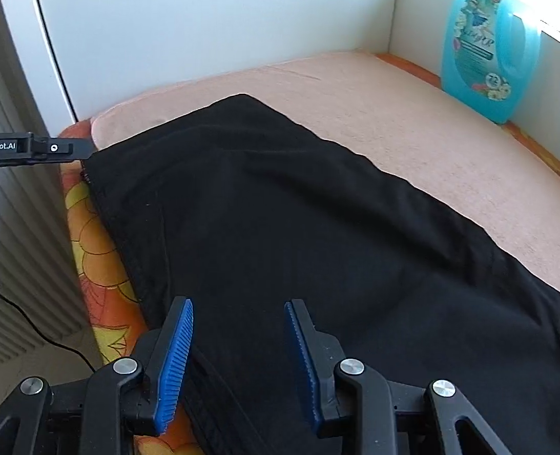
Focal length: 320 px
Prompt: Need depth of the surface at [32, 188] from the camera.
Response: About 460 mm

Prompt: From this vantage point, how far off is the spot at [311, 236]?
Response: About 217 mm

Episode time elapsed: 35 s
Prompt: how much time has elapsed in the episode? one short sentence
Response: 35 s have elapsed.

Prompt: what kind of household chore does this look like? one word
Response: Laundry

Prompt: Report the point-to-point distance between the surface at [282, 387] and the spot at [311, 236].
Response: About 103 mm

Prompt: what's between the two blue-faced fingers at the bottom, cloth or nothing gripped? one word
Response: Nothing

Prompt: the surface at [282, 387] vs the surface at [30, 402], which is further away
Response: The surface at [282, 387]

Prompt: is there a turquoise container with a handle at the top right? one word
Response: Yes

